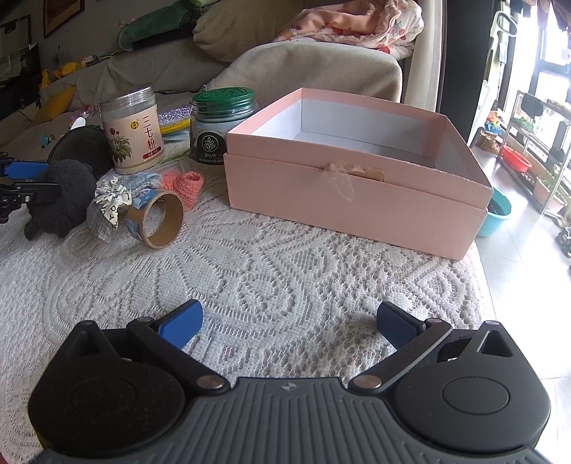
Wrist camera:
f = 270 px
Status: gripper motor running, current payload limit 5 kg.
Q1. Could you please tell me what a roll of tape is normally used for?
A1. Sticking or sealing things

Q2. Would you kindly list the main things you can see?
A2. I can see an open pink box, a pale jar with a printed label, a green-lidded jar, a roll of tape, some crumpled items, and cushions in the background.

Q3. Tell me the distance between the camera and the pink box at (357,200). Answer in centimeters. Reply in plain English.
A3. Roughly 17.8 centimetres.

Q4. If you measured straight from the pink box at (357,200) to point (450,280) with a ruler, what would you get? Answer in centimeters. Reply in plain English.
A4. Around 9.1 centimetres.

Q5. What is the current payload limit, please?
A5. 5 kg

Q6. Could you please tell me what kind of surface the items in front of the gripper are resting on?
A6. A pale, textured fabric cover

